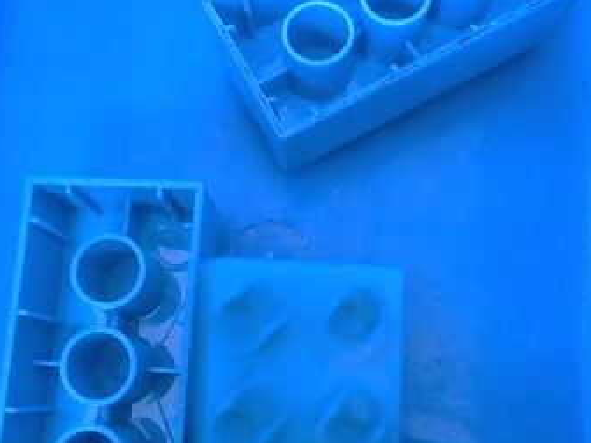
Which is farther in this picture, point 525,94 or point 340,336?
point 525,94

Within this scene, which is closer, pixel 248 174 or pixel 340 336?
pixel 340 336

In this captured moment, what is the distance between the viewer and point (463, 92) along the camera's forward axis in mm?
145

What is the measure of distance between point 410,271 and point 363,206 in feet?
0.05

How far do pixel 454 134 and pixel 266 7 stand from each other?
0.05 m

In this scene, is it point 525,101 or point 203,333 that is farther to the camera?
point 525,101

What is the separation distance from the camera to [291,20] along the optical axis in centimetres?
12.8

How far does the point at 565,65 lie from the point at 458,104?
23 millimetres

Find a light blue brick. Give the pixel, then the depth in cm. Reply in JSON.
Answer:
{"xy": [291, 428], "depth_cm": 9.6}

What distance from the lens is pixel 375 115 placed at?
0.13m

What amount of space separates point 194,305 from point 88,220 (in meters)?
0.04

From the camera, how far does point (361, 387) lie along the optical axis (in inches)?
3.77

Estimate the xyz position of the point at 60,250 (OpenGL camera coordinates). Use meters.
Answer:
(-0.044, -0.006, -0.129)

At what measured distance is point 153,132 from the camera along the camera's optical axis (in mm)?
146

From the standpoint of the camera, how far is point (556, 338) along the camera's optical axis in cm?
13.2

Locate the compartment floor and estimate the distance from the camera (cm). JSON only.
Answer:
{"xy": [106, 92], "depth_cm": 14.8}

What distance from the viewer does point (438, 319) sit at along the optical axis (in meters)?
0.13

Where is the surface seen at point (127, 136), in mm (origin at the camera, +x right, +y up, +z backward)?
(-36, 18, -146)

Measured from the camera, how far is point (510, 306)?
0.13 meters
